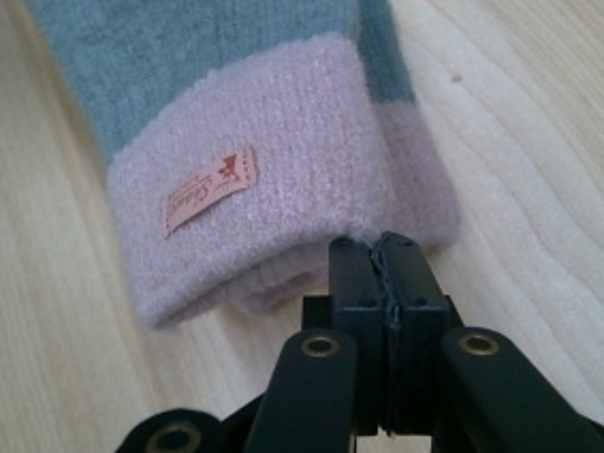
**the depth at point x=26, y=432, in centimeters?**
16.1cm

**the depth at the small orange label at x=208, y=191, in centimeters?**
13.5cm

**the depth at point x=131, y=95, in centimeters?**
16.2cm

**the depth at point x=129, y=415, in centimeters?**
15.7cm

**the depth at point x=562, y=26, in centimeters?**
17.4cm

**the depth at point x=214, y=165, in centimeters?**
13.7cm

